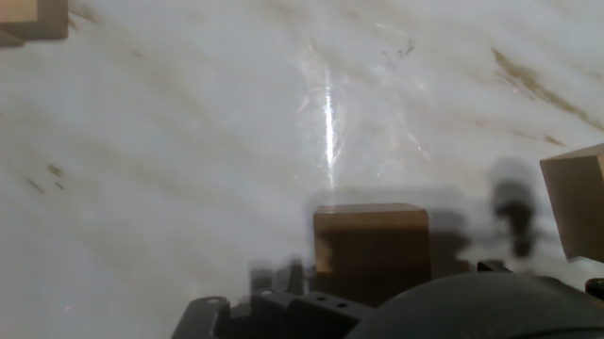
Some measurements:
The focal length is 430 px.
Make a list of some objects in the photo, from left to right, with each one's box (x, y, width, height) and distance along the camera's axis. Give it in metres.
- brown wooden block: [0, 30, 25, 17], 0.279 m
- brown wooden block: [314, 203, 116, 103], 0.211 m
- brown wooden block: [541, 144, 63, 118], 0.234 m

